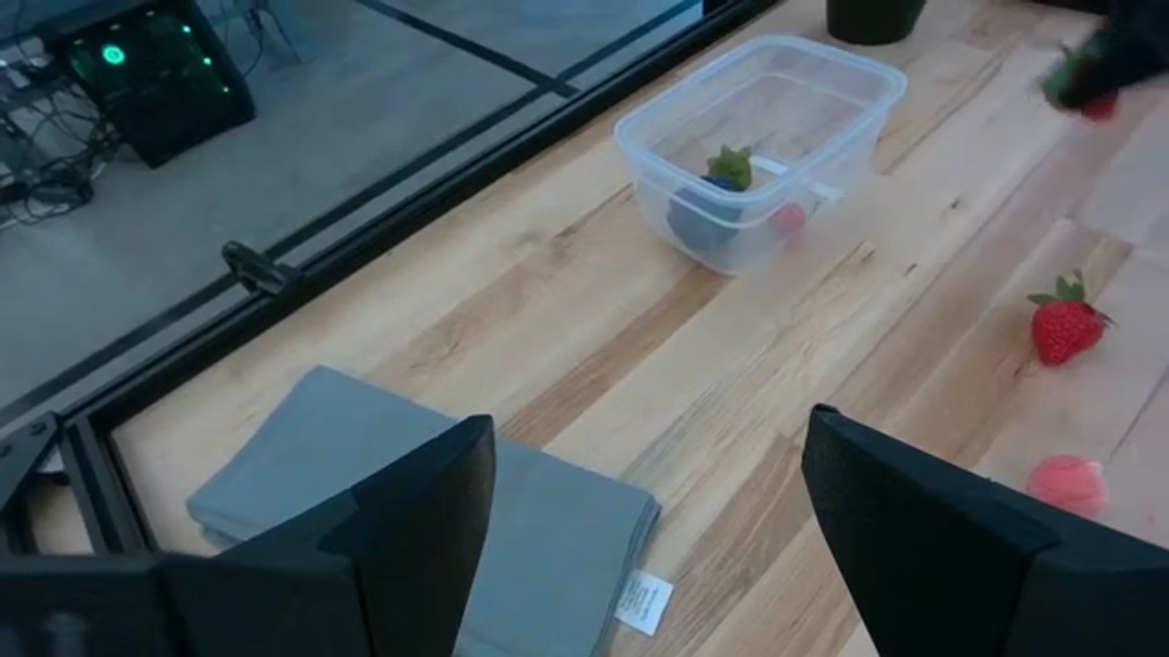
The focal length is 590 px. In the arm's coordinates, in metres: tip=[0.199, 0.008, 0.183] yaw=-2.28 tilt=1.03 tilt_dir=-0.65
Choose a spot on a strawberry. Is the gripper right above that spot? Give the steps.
Strawberry: at (1069, 325)
Where the gripper would land: below the image
Offset right in the image ≈ 0.234 m
Offset up in the image ≈ 0.152 m
Image right, in the arm's axes = (cos(yaw), sin(yaw)) = (cos(-2.28), sin(-2.28)) = (-0.651, -0.759)
Image up, in the arm's axes = (-sin(yaw), cos(yaw)) = (0.759, -0.651)
Move = offset right × image right + offset up × image up = 0.234 × (-0.651, -0.759) + 0.152 × (0.759, -0.651) = (-0.037, -0.277) m
Target = tip + move = (0.199, 0.008) + (-0.037, -0.277) = (0.162, -0.269) m
Length of the move = √((-0.037)² + (-0.277)²) = 0.279 m
Lined up (within 0.02 m)? 0.279 ≥ 0.02, so no
